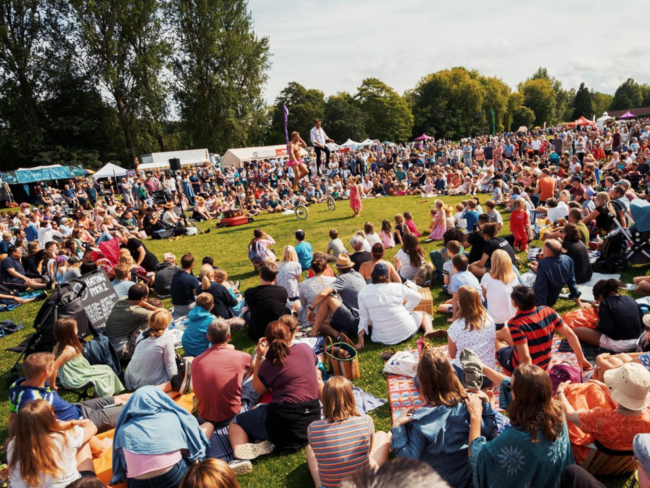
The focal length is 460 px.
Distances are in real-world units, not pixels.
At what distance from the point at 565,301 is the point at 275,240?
10.2 m

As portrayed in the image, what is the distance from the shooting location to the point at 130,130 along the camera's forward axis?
41266mm

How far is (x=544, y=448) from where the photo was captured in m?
2.78

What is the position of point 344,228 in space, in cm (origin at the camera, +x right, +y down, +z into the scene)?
(79, -52, 1581)

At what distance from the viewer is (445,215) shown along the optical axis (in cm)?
1217

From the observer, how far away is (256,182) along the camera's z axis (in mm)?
26861

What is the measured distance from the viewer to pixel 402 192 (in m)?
23.9

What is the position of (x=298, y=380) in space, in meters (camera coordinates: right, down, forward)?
(-0.21, 1.30, 4.55)

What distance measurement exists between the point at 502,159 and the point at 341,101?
51.2 m

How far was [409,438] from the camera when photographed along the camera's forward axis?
3.46 meters

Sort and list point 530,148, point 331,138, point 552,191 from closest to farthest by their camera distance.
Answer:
point 552,191 < point 530,148 < point 331,138

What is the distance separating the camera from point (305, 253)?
391 inches

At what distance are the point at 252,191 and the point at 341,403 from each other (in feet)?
69.3

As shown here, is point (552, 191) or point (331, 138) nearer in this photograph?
point (552, 191)

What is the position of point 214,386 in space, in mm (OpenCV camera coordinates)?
(-1053, 1429, 4976)

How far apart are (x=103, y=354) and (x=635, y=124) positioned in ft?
117

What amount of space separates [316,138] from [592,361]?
49.6ft

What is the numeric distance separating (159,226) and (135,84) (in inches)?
1024

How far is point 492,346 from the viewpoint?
486 centimetres

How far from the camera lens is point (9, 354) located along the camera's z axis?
8.85 metres

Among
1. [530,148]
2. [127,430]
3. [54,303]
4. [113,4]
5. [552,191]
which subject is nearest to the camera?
[127,430]

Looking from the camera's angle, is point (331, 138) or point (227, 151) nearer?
point (227, 151)

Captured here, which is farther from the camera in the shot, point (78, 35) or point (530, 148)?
point (78, 35)
